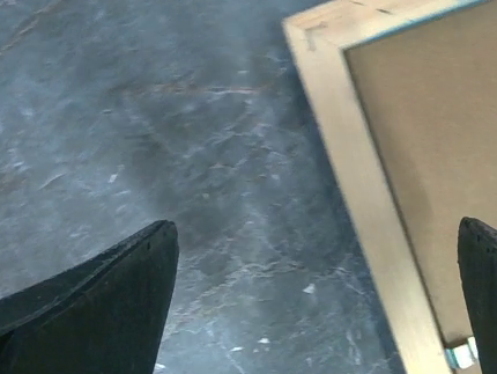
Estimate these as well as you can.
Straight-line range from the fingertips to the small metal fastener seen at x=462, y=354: 7.3 cm.
